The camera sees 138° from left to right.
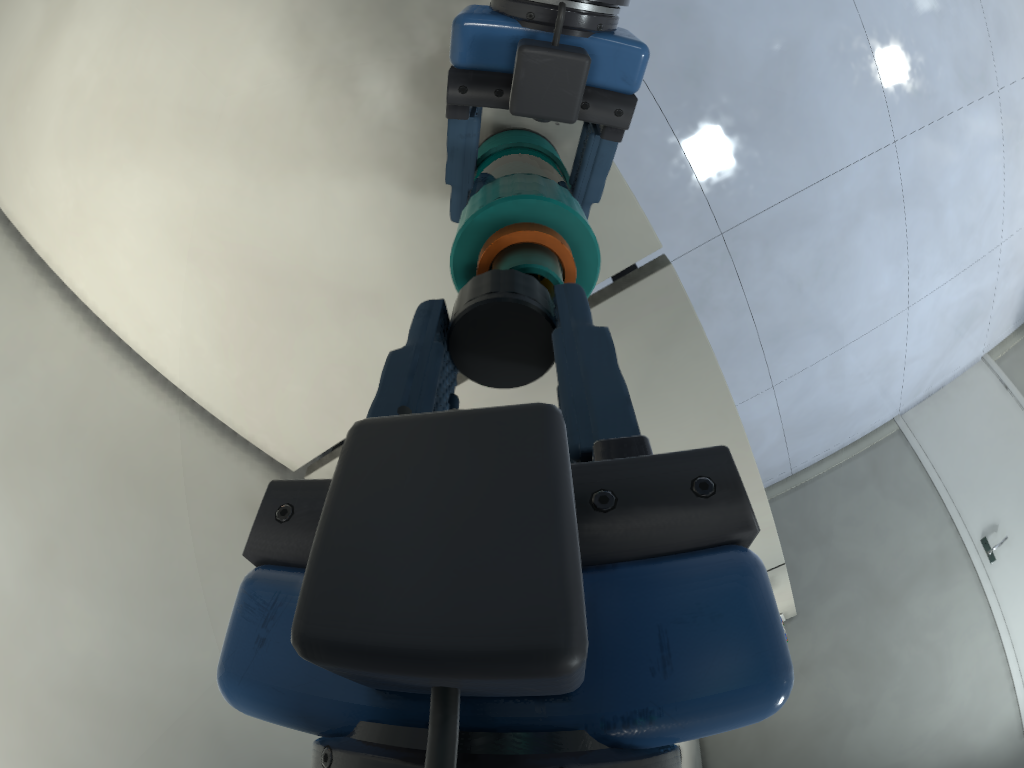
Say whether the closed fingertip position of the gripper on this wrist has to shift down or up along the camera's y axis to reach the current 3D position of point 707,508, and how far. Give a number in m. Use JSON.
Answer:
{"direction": "down", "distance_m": 0.043}

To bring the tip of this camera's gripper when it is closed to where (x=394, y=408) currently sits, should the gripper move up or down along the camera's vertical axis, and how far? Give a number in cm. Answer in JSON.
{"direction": "down", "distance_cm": 2.9}

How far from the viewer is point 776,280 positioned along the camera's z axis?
1260 millimetres

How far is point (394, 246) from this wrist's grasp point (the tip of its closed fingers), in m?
0.264

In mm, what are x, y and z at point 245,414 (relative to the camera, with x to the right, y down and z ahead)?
(-383, 44, 526)

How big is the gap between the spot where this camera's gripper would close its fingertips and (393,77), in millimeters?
265

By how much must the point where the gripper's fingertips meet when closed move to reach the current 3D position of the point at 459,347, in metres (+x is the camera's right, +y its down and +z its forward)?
(-0.015, 0.010, -0.013)

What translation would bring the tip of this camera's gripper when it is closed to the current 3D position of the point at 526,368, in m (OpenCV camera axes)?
(0.008, 0.017, -0.007)

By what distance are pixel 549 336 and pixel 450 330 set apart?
0.109ft

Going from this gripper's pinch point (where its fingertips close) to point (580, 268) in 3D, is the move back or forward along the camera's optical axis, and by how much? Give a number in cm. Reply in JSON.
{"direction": "forward", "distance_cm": 3.0}

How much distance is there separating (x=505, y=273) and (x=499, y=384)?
0.040 metres

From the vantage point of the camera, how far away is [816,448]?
6.346ft

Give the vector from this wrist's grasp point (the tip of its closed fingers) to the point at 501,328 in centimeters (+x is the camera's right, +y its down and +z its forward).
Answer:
(0.0, 0.5, -1.8)

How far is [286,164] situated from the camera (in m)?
0.309

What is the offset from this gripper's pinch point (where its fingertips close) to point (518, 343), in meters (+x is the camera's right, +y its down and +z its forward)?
(0.005, 0.009, -0.014)

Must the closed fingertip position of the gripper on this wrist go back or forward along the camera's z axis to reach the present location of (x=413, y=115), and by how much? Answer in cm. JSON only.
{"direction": "forward", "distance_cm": 13.5}

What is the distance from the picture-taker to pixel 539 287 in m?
0.148

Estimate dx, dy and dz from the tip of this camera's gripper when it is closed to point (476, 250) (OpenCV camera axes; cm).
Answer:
(-1.3, -3.6, 2.3)

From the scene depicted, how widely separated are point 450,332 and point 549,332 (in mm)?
33

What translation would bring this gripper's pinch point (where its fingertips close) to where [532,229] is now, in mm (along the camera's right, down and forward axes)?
(11, -40, 8)
